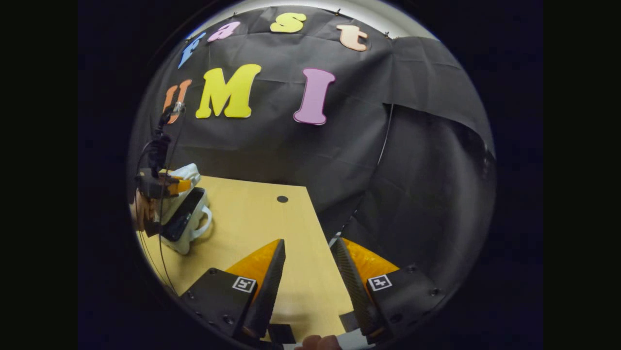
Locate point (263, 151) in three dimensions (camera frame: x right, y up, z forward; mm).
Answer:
(-223, 225, 779)

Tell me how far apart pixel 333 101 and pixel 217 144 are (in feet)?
2.15

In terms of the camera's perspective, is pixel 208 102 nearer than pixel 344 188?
Yes

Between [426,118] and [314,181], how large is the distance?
0.78 m

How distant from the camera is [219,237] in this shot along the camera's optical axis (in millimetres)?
468

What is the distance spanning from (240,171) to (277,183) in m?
0.22

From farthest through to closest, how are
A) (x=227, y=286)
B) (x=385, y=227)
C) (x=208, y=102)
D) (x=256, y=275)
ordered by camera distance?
(x=385, y=227)
(x=208, y=102)
(x=256, y=275)
(x=227, y=286)

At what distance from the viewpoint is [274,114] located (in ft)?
2.25

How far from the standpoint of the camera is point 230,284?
2.70 inches

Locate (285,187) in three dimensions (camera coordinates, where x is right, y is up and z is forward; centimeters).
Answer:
(-12.2, 1.4, 87.8)

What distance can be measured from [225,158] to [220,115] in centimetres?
26.4

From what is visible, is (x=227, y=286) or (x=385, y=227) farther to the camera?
(x=385, y=227)

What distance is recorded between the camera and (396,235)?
79.5 cm

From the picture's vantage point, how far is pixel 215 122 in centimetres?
65.4

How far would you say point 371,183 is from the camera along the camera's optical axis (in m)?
1.00

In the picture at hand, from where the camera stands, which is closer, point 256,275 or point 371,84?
point 256,275

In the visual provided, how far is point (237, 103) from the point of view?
0.63m

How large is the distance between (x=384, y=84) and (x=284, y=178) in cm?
91.5

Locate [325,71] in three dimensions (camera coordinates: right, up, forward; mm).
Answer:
(96, 690, 606)

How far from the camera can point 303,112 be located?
27.88 inches

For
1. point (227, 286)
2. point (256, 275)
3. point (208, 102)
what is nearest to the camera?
point (227, 286)

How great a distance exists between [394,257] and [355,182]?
0.60 meters

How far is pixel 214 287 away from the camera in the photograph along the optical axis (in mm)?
63
